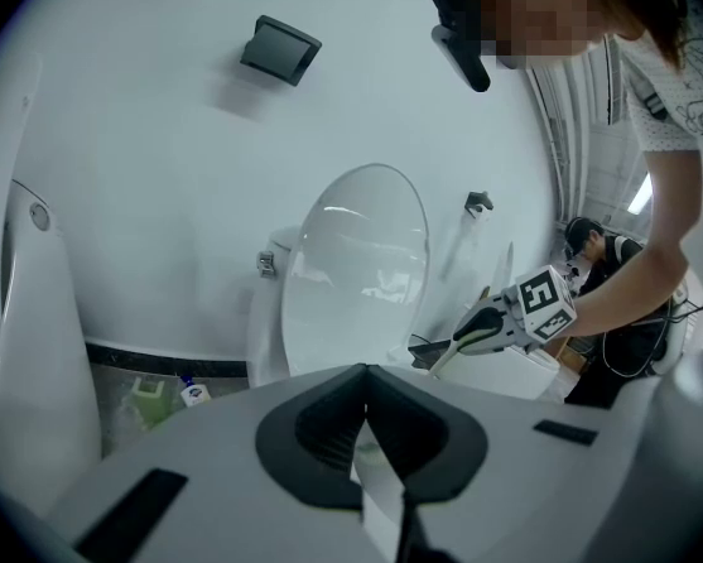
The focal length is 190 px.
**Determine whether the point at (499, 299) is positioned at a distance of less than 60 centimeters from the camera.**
yes

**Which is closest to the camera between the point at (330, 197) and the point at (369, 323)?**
point at (330, 197)

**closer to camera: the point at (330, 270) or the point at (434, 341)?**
point at (330, 270)

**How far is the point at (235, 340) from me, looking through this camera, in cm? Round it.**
61

